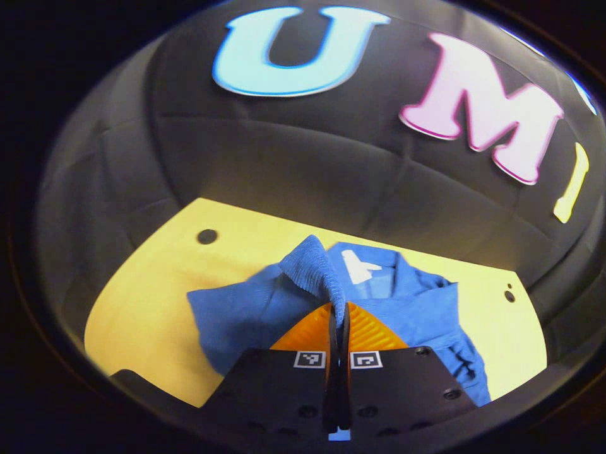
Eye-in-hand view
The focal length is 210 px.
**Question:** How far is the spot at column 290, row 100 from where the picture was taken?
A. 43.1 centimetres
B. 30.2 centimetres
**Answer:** B

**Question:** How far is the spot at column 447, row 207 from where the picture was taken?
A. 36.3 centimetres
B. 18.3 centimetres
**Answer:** A

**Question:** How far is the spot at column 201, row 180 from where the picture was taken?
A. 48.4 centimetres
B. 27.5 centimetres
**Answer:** A

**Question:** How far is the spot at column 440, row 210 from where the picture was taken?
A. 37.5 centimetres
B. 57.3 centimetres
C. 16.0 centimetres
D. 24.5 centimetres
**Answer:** A

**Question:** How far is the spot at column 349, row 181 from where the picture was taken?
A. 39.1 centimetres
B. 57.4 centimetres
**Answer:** A

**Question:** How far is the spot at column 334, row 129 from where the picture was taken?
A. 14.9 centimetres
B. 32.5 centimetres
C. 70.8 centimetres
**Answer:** B

